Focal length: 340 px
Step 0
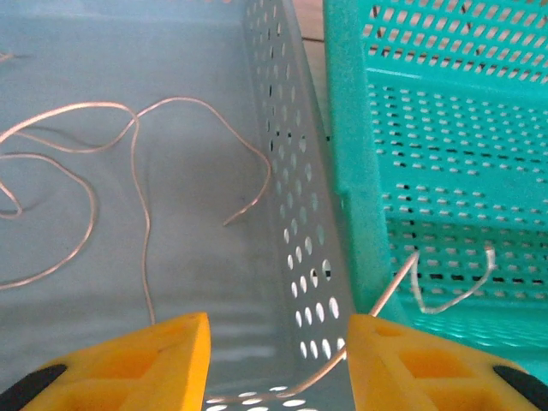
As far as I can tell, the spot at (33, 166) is 20.1 cm from the camera.
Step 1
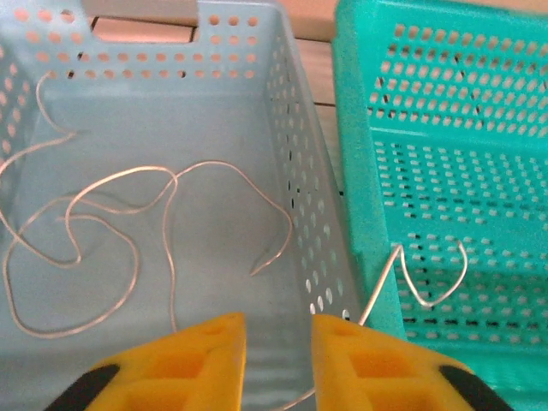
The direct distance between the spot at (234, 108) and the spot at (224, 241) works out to 12.8 cm.
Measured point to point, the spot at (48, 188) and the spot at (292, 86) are 18.8 cm apart.
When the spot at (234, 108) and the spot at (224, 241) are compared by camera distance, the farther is the spot at (234, 108).
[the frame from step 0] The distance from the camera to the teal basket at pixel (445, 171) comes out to 25.3 cm.
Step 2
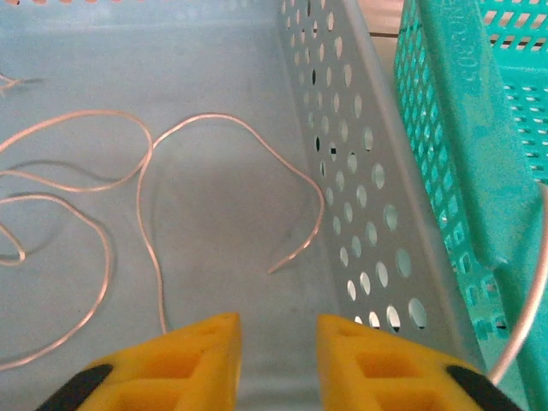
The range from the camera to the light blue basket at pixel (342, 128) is 14.1 cm.
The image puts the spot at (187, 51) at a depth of 21.7 cm.
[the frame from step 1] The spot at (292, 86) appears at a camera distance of 22.7 cm.
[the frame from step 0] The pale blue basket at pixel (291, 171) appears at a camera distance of 17.7 cm.
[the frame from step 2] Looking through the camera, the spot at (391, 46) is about 23.7 cm away.
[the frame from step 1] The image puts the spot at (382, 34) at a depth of 24.5 cm.
